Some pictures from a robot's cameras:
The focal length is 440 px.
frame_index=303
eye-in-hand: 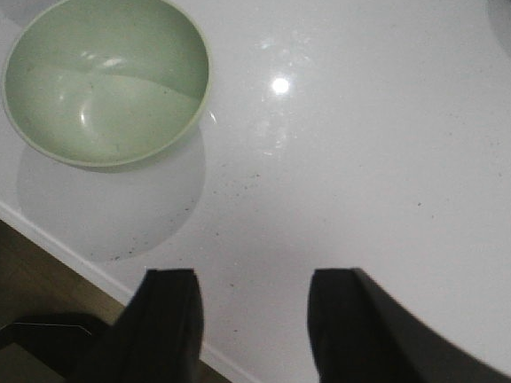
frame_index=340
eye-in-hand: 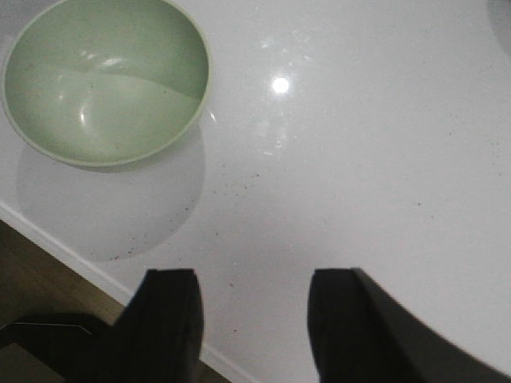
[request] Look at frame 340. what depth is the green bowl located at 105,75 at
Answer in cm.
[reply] 33 centimeters
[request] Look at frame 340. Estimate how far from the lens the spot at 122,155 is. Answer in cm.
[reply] 32 centimeters
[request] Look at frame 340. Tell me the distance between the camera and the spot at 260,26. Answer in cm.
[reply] 37 centimeters
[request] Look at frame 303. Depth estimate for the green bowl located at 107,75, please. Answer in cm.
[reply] 33 centimeters
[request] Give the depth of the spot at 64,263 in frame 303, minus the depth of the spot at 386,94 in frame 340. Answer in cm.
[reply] -5 centimeters
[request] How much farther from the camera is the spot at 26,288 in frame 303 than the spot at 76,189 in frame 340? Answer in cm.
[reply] 64 centimeters
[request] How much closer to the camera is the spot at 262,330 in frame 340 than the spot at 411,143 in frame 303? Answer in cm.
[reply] 5 centimeters
